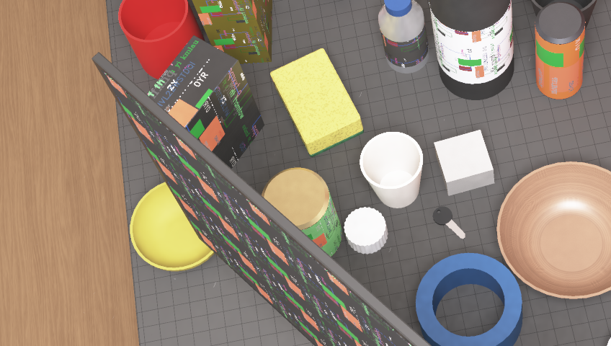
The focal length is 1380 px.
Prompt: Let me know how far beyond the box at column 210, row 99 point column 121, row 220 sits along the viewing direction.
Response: roughly 3.7 feet

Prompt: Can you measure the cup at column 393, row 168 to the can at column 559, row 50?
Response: roughly 0.8 feet

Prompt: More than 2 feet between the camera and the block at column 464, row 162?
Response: yes

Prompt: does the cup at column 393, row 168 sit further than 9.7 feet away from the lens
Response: no

